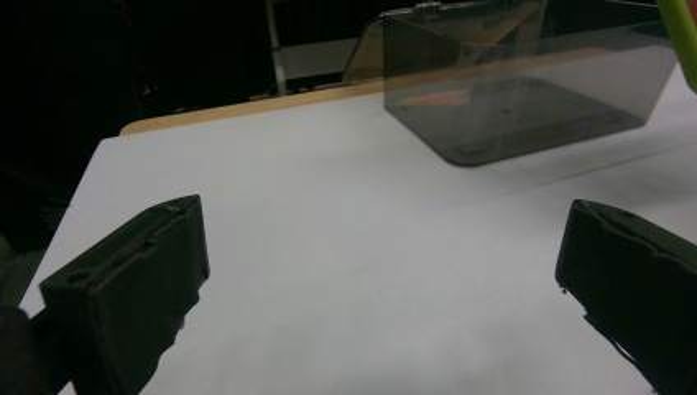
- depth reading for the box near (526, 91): 27 centimetres
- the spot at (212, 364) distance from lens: 17 centimetres
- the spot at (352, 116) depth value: 40 centimetres
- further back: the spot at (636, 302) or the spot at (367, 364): The spot at (367, 364)
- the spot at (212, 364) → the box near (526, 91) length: 28 centimetres
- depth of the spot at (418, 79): 32 centimetres
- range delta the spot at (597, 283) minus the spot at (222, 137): -30 centimetres
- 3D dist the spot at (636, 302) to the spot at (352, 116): 36 centimetres
